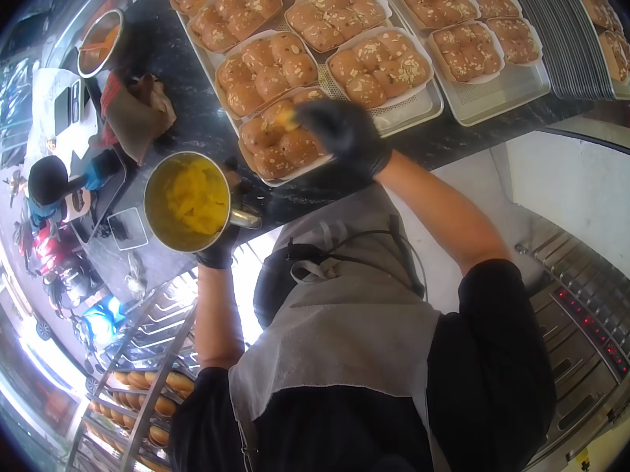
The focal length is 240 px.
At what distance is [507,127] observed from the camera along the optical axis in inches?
15.88

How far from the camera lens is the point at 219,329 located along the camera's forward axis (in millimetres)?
391

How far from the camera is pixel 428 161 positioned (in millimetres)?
462

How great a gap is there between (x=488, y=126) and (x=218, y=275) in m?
0.651

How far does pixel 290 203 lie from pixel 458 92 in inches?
17.92

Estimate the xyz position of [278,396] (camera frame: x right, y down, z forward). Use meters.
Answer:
(-0.031, 0.131, 0.164)

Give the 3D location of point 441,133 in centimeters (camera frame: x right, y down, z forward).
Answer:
(27.1, -22.0, 43.2)

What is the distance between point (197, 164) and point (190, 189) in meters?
0.039

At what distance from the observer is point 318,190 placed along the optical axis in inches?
19.45

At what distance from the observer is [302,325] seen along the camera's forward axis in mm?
243

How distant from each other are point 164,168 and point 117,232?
1.632ft

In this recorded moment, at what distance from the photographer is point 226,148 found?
0.461 metres

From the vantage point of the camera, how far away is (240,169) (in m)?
0.475

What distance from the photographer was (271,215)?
526 mm

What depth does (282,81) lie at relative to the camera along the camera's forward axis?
35.3cm

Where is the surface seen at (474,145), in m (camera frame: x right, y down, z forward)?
(0.369, -0.210, 0.441)
